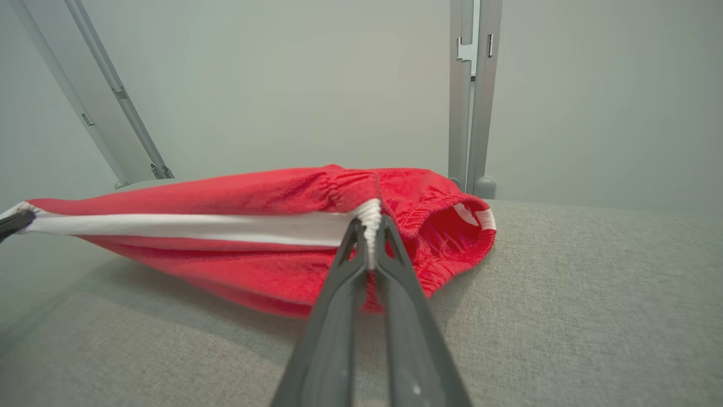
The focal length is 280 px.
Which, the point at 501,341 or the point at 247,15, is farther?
the point at 247,15

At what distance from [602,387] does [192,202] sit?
0.239 metres

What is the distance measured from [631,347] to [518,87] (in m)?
0.442

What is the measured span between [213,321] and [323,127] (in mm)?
520

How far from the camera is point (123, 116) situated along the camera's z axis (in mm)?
892

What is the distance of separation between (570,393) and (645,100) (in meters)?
0.499

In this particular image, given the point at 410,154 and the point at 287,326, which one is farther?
the point at 410,154

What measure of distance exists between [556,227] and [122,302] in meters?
0.390

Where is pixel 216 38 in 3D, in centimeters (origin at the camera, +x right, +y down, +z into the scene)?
(-33.5, -37.8, 63.5)

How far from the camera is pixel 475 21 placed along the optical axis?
445 millimetres

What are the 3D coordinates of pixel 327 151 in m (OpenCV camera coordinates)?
(-0.082, -0.123, 0.684)

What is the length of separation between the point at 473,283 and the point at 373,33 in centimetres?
48.4

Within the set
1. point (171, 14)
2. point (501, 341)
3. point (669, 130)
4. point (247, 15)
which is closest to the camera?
point (501, 341)

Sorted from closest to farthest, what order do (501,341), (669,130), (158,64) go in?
(501,341)
(669,130)
(158,64)

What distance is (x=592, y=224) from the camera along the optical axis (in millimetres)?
248

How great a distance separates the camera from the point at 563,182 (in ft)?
1.711

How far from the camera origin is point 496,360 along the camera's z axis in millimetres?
155

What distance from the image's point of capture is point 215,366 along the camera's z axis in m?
0.174

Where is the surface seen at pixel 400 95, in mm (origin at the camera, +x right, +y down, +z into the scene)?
(78, -209, 551)

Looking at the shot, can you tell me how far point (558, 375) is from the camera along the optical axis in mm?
144

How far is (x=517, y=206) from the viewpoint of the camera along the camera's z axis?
11.52 inches

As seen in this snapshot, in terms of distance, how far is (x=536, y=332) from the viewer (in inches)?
6.50

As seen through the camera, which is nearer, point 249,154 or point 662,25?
point 662,25
